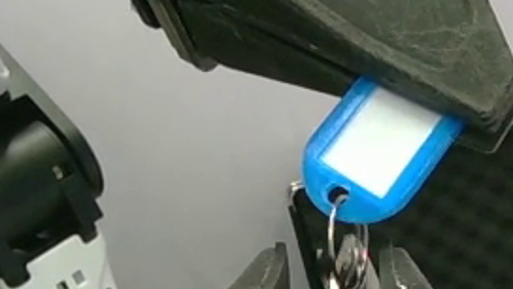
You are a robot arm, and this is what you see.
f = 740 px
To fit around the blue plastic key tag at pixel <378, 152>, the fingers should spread 0.02 meters.
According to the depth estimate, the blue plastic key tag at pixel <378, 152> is 0.13 meters from the camera.
